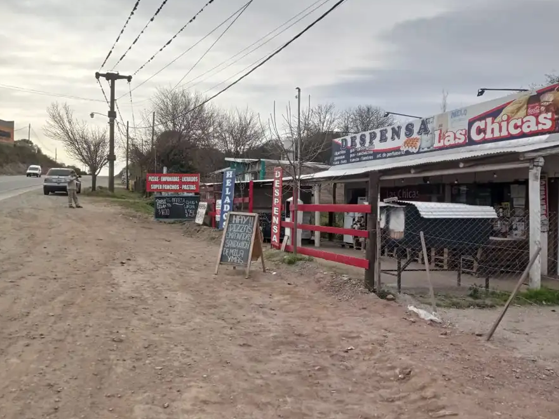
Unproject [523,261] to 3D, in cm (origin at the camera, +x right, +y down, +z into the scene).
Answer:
(487, 103, 1009)

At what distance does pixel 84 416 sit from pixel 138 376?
2.63 ft

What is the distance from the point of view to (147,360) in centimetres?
483

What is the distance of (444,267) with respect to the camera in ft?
34.6

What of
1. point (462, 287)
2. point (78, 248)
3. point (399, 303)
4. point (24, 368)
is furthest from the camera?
point (78, 248)

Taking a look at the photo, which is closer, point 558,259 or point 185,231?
point 558,259

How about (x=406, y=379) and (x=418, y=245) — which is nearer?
(x=406, y=379)

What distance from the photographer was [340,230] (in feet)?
29.9

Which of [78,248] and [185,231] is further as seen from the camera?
[185,231]

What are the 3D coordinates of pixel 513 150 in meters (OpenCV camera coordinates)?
(3.98, -1.00, 8.58)

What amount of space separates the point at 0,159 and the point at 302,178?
69536mm

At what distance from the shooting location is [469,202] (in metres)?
12.5

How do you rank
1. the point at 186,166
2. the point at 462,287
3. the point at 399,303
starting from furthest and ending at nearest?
the point at 186,166 > the point at 462,287 > the point at 399,303

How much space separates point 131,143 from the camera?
42037 millimetres

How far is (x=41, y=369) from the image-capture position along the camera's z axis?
176 inches

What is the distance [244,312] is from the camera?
6924 mm

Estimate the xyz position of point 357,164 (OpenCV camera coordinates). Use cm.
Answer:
(267, -156, 1732)

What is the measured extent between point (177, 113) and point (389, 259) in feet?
106

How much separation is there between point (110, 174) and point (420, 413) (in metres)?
31.4

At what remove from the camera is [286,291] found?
8394mm

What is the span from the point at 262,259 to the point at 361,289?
98.9 inches

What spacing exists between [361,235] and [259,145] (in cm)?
3677

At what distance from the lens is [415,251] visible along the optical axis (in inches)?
326
